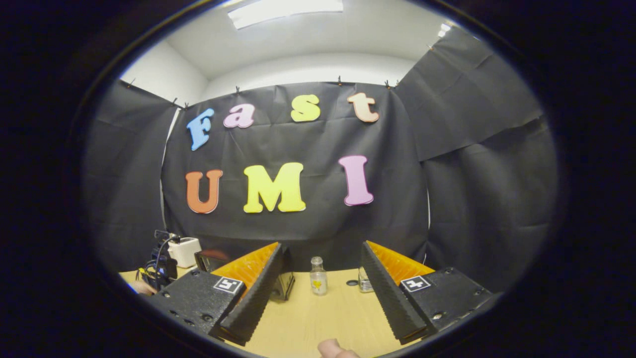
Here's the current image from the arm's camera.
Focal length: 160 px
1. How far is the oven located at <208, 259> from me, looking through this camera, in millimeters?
421
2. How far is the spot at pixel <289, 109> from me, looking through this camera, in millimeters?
902
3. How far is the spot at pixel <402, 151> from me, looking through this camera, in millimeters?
821
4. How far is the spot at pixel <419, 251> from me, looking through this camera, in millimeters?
724
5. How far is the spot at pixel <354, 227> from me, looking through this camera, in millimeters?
783
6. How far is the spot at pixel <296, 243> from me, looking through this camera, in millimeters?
769
